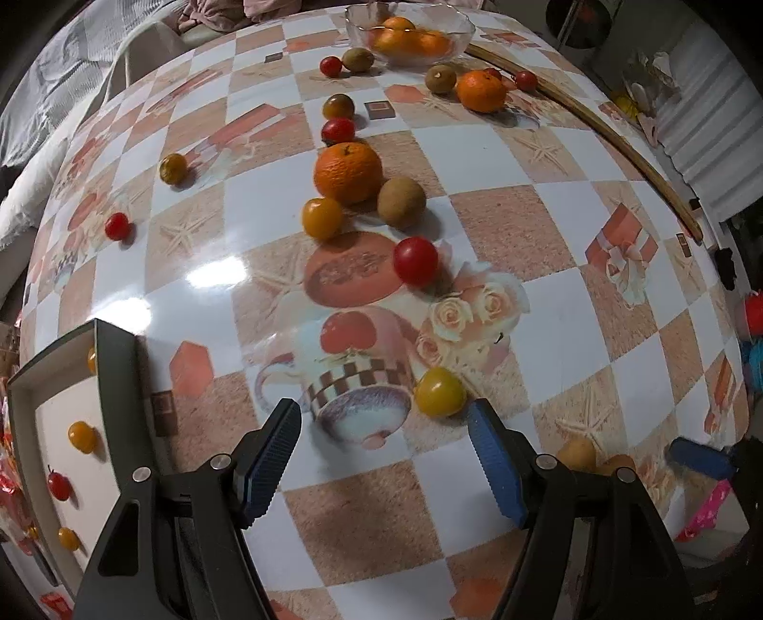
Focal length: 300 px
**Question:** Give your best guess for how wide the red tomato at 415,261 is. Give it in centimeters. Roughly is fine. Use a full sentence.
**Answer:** The breadth of the red tomato at 415,261 is about 2 cm.

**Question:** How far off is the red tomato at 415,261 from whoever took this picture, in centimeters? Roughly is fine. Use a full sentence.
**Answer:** Relative to the camera, the red tomato at 415,261 sits at a depth of 13 cm.

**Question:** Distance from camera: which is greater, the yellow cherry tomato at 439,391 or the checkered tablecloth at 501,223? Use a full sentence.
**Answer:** Comparing the yellow cherry tomato at 439,391 with the checkered tablecloth at 501,223, the object at greater depth is the checkered tablecloth.

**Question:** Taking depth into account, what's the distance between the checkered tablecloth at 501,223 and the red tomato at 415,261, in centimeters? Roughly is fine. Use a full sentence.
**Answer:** In the real scene, the checkered tablecloth at 501,223 and the red tomato at 415,261 are separated by 7 cm, point to point.

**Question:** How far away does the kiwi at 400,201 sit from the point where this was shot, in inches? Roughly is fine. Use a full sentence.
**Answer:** Measured from the camera, the kiwi at 400,201 is 5 in away.

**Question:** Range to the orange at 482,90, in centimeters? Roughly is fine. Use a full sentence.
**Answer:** Seen from the camera, the orange at 482,90 lies at a depth of 16 cm.

